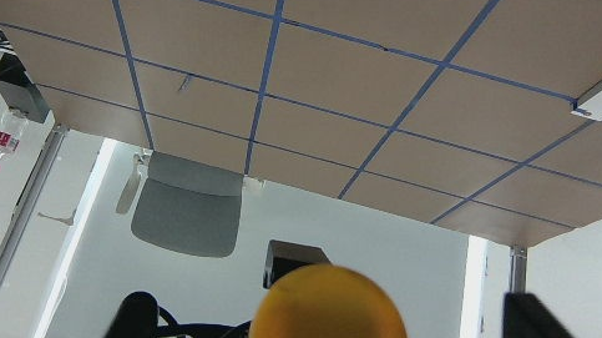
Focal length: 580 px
> Give the horizontal offset in the image from the fingertips to the cap at 329,337. Tell me briefly.
I'd say 0.002 m right.
> As viewed from the wrist camera, by how much is the cap at 329,337 above or below the gripper's line? Tell me briefly.
Looks like 0.011 m down.
> How far forward is the cap at 329,337, measured from the fingertips along where the gripper points? Tell me briefly.
That'd be 0.006 m.
